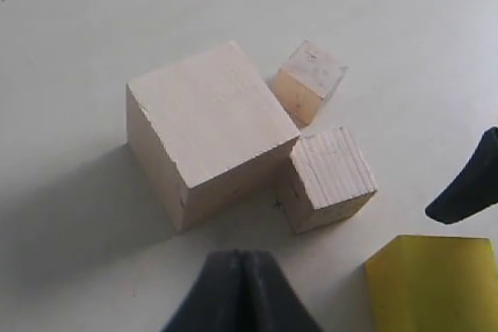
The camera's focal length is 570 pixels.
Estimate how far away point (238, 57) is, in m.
0.367
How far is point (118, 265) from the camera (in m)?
0.372
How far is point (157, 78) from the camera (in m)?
0.349
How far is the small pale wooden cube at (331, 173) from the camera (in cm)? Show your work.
Actual size ≈ 6.5 cm
Endpoints: (279, 198), (363, 159)
Size in the image = √((363 − 279)² + (198 − 159)²) = 93 px
Depth = focal length × actual size ÷ size in the image = 570 × 6.5 ÷ 93 = 39.8 cm
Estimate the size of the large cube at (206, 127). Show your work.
Actual size ≈ 10.1 cm
Endpoints: (142, 164), (271, 91)
Size in the image = √((271 − 142)² + (164 − 91)²) = 148 px
